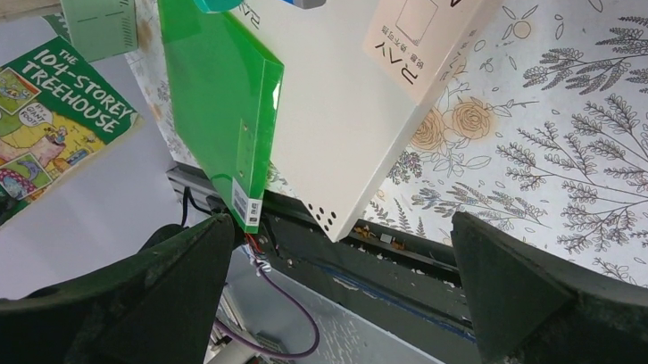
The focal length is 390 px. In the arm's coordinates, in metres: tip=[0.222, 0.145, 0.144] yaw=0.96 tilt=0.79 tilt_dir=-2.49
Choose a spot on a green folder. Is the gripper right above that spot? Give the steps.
Green folder: at (225, 70)
Going straight down, the gripper lands at: (505, 98)
Offset right in the picture ≈ -0.301 m
Offset up in the picture ≈ -0.063 m (measured parallel to the ground, though from here the point appears above the landing spot)
Picture right, in the arm's axes = (cos(yaw), sin(yaw)) = (cos(0.96), sin(0.96)) = (0.574, 0.819)
Picture up, in the arm's axes = (-sin(yaw), cos(yaw)) = (-0.819, 0.574)
Move = offset right * picture right + offset up * picture up = -0.301 * (0.574, 0.819) + (-0.063) * (-0.819, 0.574) = (-0.121, -0.283) m
Goal = tip + move = (0.222, 0.145) + (-0.121, -0.283) = (0.101, -0.138) m
Distance to move = sqrt((-0.121)^2 + (-0.283)^2) = 0.308 m
Lined up (within 0.02 m)? 0.308 >= 0.02, so no
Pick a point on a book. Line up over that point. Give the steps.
Book: at (46, 114)
Going straight down, the gripper lands at: (505, 98)
Offset right in the picture ≈ -0.416 m
Offset up in the picture ≈ -0.096 m
Picture right, in the arm's axes = (cos(yaw), sin(yaw)) = (cos(0.96), sin(0.96)) = (0.574, 0.819)
Picture up, in the arm's axes = (-sin(yaw), cos(yaw)) = (-0.819, 0.574)
Move = offset right * picture right + offset up * picture up = -0.416 * (0.574, 0.819) + (-0.096) * (-0.819, 0.574) = (-0.160, -0.396) m
Goal = tip + move = (0.222, 0.145) + (-0.160, -0.396) = (0.062, -0.251) m
Distance to move = sqrt((-0.160)^2 + (-0.396)^2) = 0.427 m
Lined up to begin with (within 0.02 m)? 0.427 >= 0.02, so no
